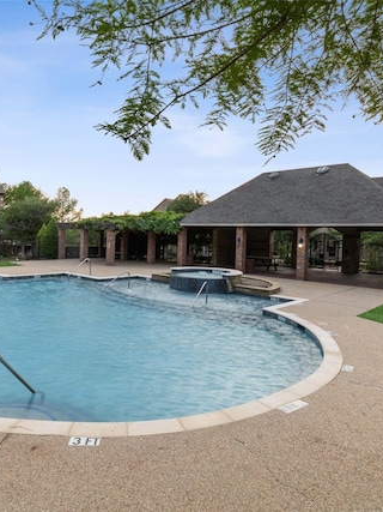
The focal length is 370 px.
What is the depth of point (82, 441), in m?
3.646
